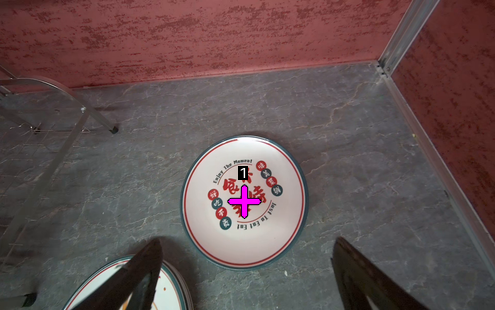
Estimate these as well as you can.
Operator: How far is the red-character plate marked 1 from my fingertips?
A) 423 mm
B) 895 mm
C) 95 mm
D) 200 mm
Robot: D)
